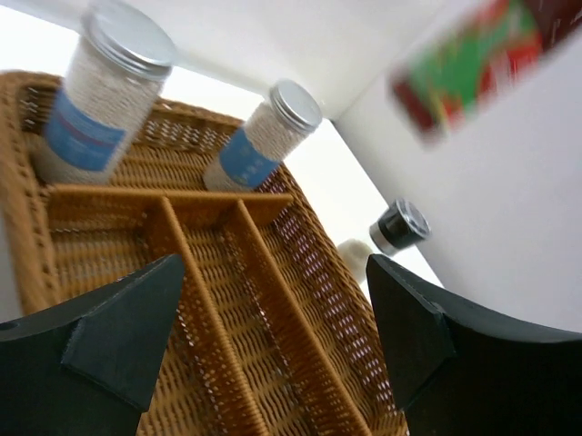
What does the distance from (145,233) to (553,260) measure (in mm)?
695

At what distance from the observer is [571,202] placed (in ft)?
2.029

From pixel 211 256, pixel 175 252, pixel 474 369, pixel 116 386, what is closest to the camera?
pixel 474 369

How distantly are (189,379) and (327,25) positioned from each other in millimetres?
655

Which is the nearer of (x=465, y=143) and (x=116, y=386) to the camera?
(x=116, y=386)

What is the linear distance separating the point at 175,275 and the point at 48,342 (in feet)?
0.241

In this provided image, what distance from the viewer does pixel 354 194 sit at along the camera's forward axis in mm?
693

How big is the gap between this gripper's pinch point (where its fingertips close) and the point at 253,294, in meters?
0.211

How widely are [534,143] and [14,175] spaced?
778 mm

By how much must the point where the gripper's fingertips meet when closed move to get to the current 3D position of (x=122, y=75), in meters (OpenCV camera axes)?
(-0.099, -0.111, 0.075)

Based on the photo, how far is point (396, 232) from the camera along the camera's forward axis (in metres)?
0.429

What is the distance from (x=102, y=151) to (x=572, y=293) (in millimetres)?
759

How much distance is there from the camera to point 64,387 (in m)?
0.072

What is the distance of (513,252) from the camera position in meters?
0.678

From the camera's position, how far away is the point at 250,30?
24.03 inches

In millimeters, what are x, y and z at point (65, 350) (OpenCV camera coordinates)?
(-46, 27, 73)

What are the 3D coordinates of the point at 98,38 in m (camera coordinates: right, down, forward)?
(-0.112, -0.111, 0.211)

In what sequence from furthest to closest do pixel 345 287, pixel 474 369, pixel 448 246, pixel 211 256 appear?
pixel 448 246, pixel 345 287, pixel 211 256, pixel 474 369

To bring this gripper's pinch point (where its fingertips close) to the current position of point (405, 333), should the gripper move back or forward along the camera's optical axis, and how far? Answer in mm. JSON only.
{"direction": "back", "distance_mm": 47}

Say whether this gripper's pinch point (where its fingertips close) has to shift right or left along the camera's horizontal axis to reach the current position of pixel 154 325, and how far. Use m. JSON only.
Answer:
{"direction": "left", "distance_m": 0.040}

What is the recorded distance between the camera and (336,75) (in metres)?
0.800

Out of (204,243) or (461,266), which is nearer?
(204,243)

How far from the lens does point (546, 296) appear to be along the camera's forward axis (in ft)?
2.118

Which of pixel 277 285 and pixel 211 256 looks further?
pixel 211 256

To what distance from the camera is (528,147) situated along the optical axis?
65.8 centimetres

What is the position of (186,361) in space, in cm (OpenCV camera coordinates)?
(-7.6, 10.8, 27.6)

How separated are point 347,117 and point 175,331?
775mm
